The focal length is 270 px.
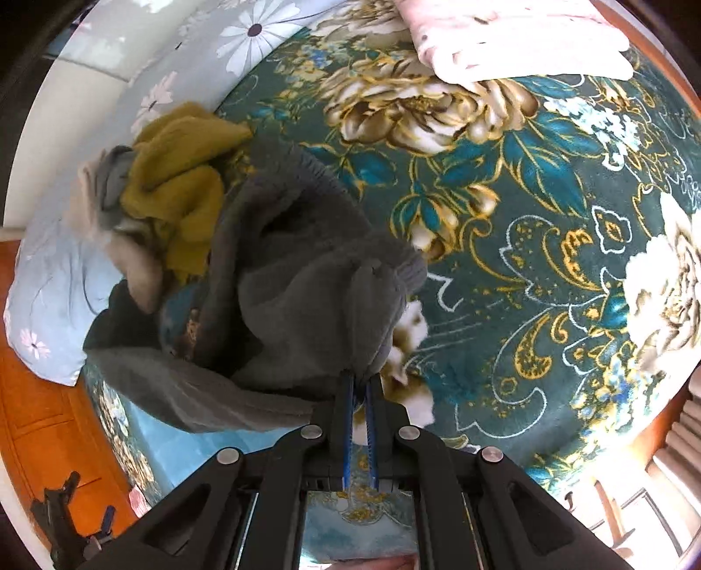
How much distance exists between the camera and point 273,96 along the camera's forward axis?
0.293 m

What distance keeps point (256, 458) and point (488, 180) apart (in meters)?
0.271

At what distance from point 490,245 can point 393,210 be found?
99 millimetres

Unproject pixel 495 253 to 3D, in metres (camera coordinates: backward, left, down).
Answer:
(-0.220, -0.129, -0.048)

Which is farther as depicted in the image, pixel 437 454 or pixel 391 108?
pixel 391 108

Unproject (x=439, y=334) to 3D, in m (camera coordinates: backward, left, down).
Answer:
(-0.241, -0.078, 0.026)

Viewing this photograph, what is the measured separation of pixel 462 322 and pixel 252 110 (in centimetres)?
40.5

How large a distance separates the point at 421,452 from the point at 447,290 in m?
0.194

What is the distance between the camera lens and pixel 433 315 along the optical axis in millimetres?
242

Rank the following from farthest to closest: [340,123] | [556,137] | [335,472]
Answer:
[340,123]
[556,137]
[335,472]

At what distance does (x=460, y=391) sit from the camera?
23.4 cm

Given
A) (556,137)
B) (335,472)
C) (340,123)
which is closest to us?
(335,472)

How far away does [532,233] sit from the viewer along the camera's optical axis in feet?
0.674

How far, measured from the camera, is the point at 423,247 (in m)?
0.243

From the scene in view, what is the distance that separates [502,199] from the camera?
8.36 inches

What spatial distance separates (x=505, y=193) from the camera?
0.211m

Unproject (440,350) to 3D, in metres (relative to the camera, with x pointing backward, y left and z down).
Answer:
(-0.240, -0.080, 0.042)

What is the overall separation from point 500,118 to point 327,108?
0.203 meters

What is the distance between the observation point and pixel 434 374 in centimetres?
24.2

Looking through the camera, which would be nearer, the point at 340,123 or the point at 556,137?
the point at 556,137

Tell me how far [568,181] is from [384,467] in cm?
29.1

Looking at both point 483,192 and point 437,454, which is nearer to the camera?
point 437,454

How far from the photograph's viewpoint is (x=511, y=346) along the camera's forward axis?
0.218 meters
